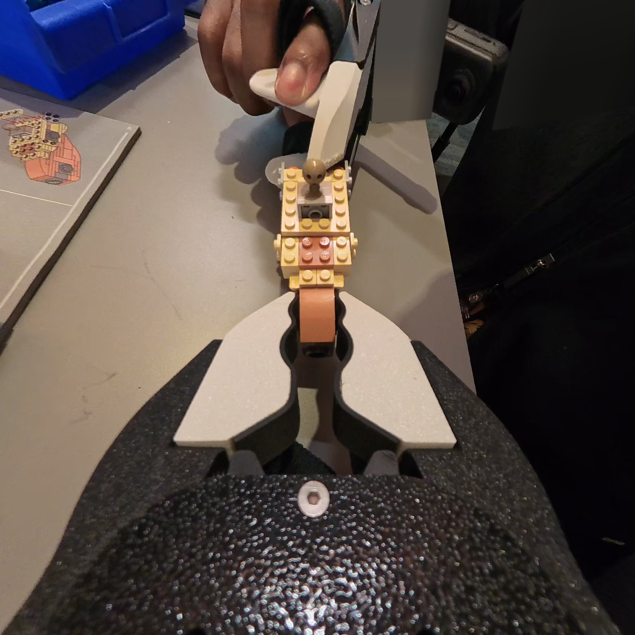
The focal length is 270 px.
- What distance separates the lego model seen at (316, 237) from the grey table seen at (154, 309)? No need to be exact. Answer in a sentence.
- My estimate is 107 mm.
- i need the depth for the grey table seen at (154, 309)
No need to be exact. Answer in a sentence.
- That's 159 mm.
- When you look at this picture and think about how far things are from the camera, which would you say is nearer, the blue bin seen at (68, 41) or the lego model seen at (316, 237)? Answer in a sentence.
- The nearer one is the lego model.
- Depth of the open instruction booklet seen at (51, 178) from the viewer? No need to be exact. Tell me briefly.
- About 176 mm from the camera.
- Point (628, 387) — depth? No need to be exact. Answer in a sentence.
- Point (628, 387) sits about 151 mm away.
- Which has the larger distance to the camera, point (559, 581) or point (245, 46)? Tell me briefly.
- Point (245, 46), by depth.
